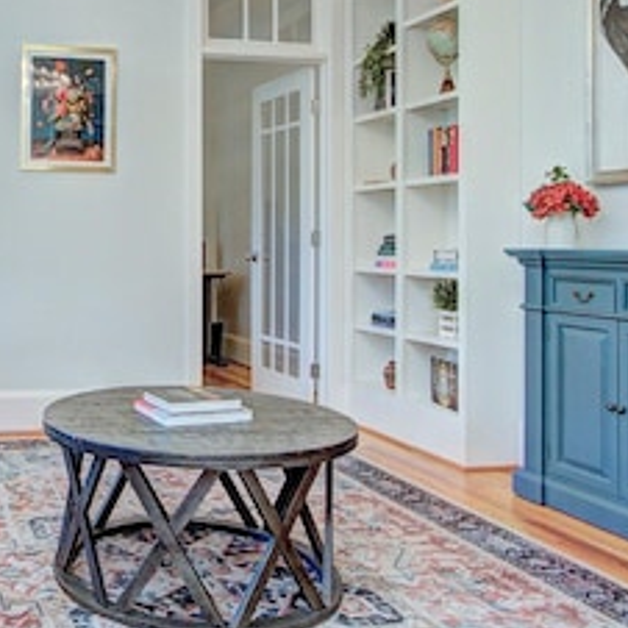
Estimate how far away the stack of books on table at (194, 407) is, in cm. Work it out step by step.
Edges: (135, 410), (246, 405)
Actual size ≈ 30.8 cm
Size in the image = √((246 - 135)² + (410 - 405)²) = 111 px
Focal length ≈ 980 px
Distance = focal length · actual size / size in the image = 980 · 30.8 / 111 = 271.9 cm
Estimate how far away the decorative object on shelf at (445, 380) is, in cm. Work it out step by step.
Edges: (445, 357), (445, 409)
Actual size ≈ 23.4 cm
Size in the image = 409 - 357 = 52 px
Distance = focal length · actual size / size in the image = 980 · 23.4 / 52 = 441.0 cm
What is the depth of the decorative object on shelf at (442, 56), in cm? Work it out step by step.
Edges: (443, 16), (442, 93)
Actual size ≈ 35.4 cm
Size in the image = √((443 - 442)² + (93 - 16)²) = 77 px
Distance = focal length · actual size / size in the image = 980 · 35.4 / 77 = 450.5 cm
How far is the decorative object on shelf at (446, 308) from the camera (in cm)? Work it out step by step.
Edges: (445, 277), (445, 338)
Actual size ≈ 27.4 cm
Size in the image = 338 - 277 = 61 px
Distance = focal length · actual size / size in the image = 980 · 27.4 / 61 = 440.2 cm
